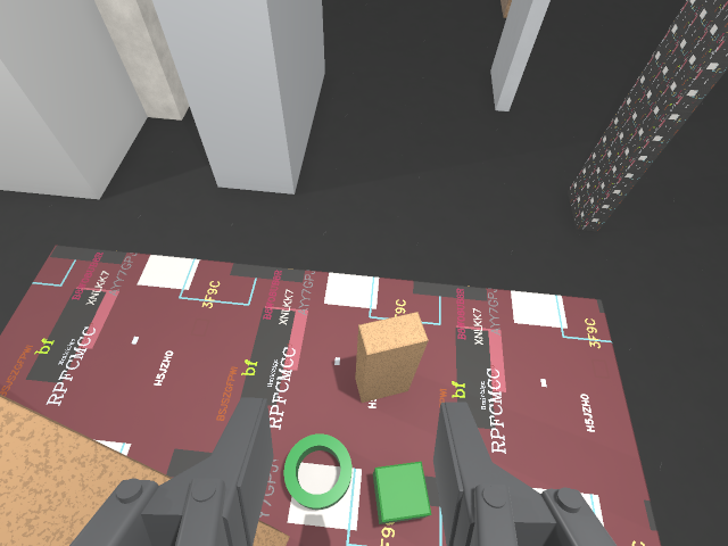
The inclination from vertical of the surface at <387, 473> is 88°.
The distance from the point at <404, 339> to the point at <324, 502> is 5.1 in.
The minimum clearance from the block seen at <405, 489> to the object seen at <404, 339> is 2.1 in.
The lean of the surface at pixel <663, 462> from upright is 90°.
